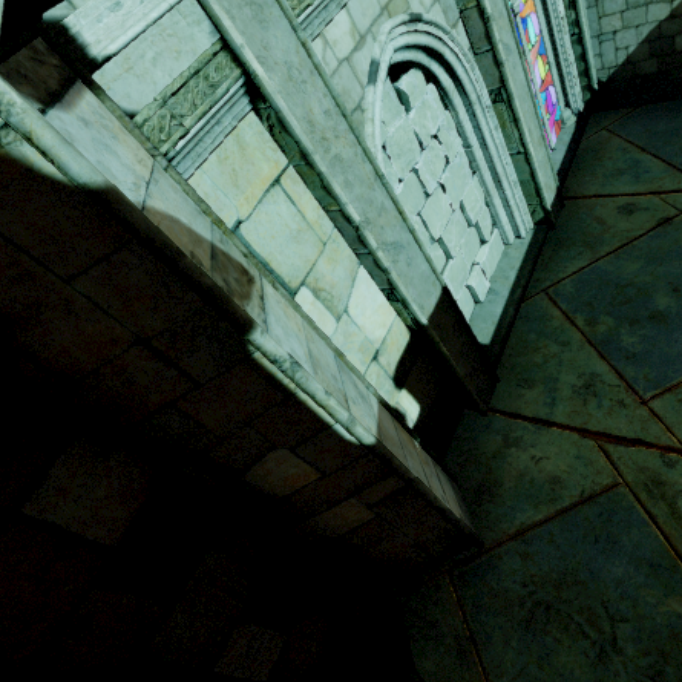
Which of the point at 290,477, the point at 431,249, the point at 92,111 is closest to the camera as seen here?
the point at 92,111

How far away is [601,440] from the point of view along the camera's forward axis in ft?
17.7

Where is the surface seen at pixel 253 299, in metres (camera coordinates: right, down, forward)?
(-0.53, -0.27, 3.09)

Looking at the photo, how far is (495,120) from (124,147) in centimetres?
532

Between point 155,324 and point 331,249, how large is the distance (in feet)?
6.60

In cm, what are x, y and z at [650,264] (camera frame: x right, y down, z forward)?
(423, -105, 628)

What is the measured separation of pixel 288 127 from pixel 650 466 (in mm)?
4851

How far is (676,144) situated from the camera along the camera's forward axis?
23.7ft

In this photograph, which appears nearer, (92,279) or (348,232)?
(92,279)

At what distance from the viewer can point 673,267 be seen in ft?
19.9

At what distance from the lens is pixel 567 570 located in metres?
4.90

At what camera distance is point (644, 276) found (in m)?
6.23

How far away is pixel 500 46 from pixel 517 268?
3133 millimetres

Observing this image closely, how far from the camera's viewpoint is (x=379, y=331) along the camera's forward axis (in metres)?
5.00

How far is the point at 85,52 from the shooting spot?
103 inches

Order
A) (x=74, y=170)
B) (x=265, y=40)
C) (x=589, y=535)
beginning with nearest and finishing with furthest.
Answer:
1. (x=74, y=170)
2. (x=265, y=40)
3. (x=589, y=535)

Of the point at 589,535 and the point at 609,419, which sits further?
the point at 609,419

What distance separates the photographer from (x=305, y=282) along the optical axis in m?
4.17

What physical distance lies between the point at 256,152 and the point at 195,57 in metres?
0.77

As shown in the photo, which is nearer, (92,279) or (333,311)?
(92,279)

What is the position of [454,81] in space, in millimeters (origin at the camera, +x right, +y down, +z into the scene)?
(1430, -3275, 5853)

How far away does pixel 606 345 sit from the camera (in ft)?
19.6

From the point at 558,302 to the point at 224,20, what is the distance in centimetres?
555
